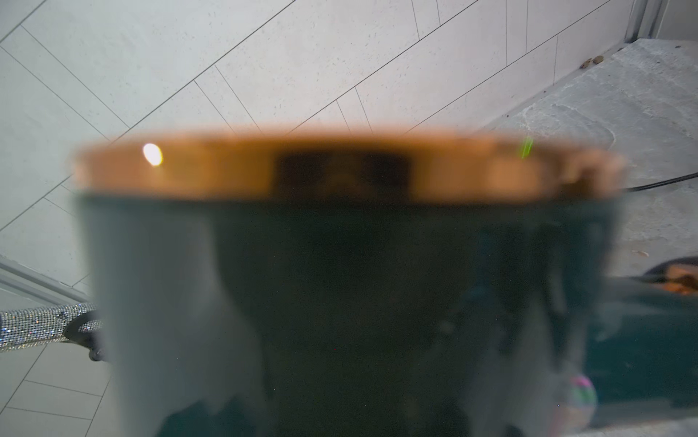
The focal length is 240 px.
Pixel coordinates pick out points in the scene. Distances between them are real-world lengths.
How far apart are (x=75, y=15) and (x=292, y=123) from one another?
293mm

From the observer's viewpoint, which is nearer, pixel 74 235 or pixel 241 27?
pixel 241 27

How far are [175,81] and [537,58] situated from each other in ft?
2.062

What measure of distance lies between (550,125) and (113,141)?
0.730m

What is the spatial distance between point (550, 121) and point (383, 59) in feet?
0.975

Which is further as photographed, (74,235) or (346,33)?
(74,235)

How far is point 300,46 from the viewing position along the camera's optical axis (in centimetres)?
37.6

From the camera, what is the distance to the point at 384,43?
0.395 metres

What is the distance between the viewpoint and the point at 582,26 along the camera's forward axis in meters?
0.434

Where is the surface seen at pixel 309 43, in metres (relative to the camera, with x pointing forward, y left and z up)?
(0.376, 0.047, 0.267)

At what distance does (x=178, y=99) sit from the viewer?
38.9cm

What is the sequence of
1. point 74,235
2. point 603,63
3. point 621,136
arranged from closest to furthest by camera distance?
point 621,136 < point 603,63 < point 74,235

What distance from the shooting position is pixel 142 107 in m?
0.387

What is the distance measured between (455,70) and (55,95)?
2.092ft

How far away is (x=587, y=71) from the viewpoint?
1.435 feet

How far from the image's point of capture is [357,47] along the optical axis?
39.0 cm

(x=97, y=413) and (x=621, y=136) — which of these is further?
(x=97, y=413)

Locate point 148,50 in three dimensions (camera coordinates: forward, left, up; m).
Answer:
(0.346, 0.271, 0.237)

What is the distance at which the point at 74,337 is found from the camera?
0.284 metres

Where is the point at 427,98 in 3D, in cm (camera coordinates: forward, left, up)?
(46.0, -16.5, 22.9)

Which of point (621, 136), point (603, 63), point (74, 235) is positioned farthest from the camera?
point (74, 235)

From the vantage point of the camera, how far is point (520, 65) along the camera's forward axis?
0.453 meters

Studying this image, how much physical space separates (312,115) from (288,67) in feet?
0.256
